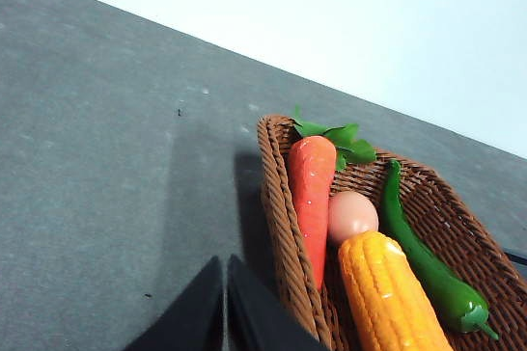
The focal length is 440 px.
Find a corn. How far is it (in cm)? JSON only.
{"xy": [407, 350], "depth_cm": 23.5}
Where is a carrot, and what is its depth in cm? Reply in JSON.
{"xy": [311, 167], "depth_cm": 35.3}
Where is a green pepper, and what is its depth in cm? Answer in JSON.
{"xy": [461, 307], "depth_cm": 30.1}
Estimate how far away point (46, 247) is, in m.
0.268
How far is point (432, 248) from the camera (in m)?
0.386
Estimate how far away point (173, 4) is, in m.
0.698
